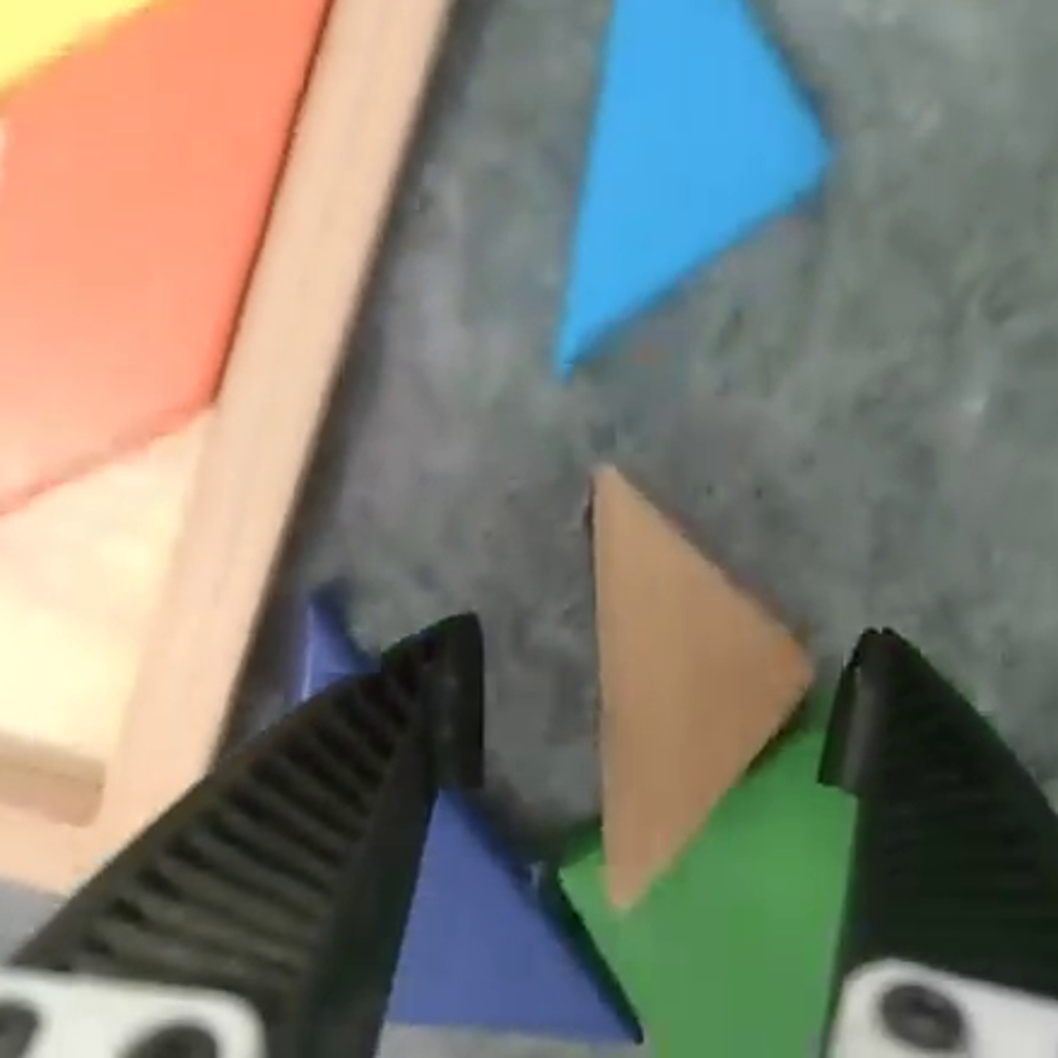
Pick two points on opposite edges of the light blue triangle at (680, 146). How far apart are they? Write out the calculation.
Actual span: about 2.4 cm
Edges: (590, 131), (823, 170)
Span in the image = sqrt((823 - 590)^2 + (170 - 131)^2) = 236 px
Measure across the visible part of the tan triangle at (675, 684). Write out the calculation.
Actual span: about 2.4 cm
Edges: (599, 687), (811, 680)
Span in the image = sqrt((811 - 599)^2 + (687 - 680)^2) = 212 px
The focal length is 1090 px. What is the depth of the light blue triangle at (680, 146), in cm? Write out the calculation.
Depth = focal length * actual span / span in the image = 1090 * 2.4 / 236 = 11.1 cm
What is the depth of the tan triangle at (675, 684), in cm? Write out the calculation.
Depth = focal length * actual span / span in the image = 1090 * 2.4 / 212 = 12.3 cm
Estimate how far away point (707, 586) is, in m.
0.124
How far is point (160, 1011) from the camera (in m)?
0.072
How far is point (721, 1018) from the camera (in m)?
0.139
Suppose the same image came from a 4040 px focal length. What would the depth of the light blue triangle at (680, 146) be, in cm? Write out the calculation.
Depth = focal length * actual span / span in the image = 4040 * 2.4 / 236 = 41.1 cm
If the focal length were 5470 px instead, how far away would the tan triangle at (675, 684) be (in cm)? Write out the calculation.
Depth = focal length * actual span / span in the image = 5470 * 2.4 / 212 = 61.9 cm
